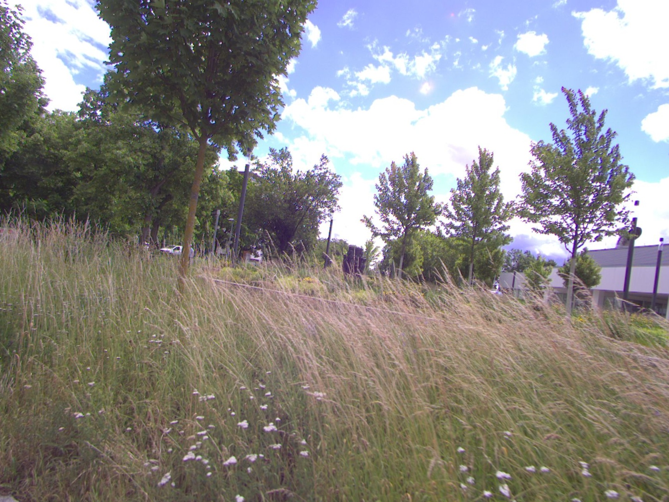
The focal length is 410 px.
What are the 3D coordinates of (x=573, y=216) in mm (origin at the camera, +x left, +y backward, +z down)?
(-6360, -11061, -880)

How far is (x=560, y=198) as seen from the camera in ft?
34.3

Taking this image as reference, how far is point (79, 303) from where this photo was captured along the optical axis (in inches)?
204

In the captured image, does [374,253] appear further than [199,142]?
Yes

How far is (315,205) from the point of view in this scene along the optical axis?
33268 millimetres

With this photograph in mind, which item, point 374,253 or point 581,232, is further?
point 374,253

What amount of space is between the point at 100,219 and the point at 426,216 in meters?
21.6

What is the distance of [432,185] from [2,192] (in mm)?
28585

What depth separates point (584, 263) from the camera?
33.7 metres

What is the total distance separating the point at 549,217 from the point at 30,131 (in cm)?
3191

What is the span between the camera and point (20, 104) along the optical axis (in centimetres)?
1077

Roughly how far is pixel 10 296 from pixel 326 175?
33.6m

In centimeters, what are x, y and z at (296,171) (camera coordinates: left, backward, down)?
(336, -3682, -677)

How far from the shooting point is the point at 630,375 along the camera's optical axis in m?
3.58

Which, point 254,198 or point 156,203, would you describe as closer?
point 156,203

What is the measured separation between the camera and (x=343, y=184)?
34.5 m

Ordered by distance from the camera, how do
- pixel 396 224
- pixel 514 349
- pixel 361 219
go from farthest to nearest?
pixel 396 224 → pixel 361 219 → pixel 514 349

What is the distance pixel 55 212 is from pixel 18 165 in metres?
4.07

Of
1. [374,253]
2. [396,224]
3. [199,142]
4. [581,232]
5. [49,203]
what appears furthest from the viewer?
[374,253]

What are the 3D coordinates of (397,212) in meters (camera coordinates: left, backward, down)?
(-2.88, -18.81, -1.69)

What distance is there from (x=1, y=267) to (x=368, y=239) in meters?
48.3

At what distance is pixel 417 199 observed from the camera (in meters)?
19.0

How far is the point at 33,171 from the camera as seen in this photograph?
25200 millimetres
